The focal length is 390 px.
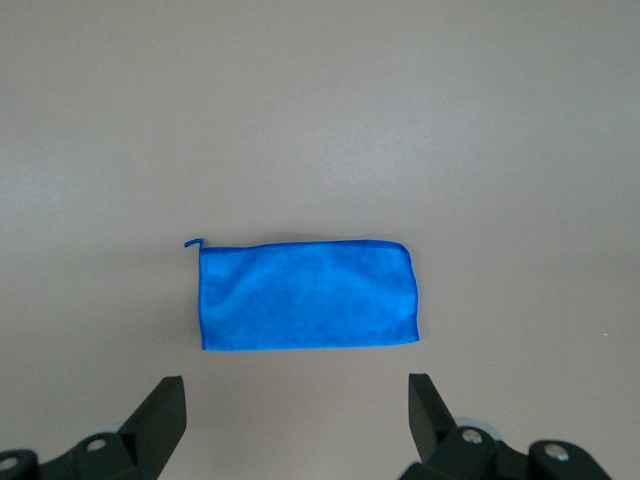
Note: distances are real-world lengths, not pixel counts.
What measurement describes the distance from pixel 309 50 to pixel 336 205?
0.659ft

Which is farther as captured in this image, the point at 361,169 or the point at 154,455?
the point at 361,169

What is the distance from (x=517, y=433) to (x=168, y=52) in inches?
28.12

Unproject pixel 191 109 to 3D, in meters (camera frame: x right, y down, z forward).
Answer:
(-0.170, -0.172, 0.501)

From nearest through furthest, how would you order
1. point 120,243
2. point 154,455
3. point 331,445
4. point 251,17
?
point 154,455
point 251,17
point 120,243
point 331,445

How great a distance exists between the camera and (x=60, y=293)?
531 millimetres

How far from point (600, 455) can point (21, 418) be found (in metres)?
0.844

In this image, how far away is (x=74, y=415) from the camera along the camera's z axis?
0.554 meters

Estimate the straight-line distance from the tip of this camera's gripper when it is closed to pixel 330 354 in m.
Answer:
0.395

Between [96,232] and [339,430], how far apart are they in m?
0.440

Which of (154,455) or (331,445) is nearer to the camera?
(154,455)

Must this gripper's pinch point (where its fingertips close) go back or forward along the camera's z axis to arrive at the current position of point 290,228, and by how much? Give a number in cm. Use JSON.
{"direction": "forward", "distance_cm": 35.9}

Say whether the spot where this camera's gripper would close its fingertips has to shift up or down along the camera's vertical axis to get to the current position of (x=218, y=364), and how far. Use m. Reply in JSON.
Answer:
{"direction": "down", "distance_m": 0.114}

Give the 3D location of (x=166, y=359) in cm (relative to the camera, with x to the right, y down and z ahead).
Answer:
(-22.1, 16.7, 54.5)

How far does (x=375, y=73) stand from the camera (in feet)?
1.625

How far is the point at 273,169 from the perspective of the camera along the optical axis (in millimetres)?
511

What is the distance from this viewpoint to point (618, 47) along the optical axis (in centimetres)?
49.1

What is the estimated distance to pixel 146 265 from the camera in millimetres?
527

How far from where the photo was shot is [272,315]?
534mm

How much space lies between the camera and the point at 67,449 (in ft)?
1.833

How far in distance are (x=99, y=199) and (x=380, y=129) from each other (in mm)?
386

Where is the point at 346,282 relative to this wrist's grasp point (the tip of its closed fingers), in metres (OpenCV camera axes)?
(0.043, -0.004, 0.363)

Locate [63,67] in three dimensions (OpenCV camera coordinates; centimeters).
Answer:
(-33.4, -22.4, 49.3)

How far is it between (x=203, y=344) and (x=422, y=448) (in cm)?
45.9

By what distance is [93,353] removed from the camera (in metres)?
0.543

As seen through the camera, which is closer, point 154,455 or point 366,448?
point 154,455

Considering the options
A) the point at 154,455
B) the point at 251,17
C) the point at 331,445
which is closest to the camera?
the point at 154,455
